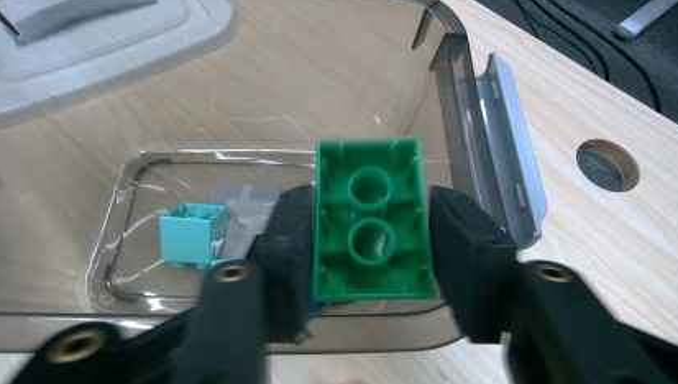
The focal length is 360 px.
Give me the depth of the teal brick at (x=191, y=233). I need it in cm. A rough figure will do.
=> roughly 22cm
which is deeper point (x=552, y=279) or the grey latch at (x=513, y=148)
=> the grey latch at (x=513, y=148)
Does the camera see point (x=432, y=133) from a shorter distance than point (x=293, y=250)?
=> no
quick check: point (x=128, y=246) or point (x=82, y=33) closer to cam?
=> point (x=128, y=246)
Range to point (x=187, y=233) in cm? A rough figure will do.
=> roughly 22cm
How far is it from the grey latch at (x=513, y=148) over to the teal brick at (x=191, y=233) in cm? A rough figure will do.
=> roughly 18cm
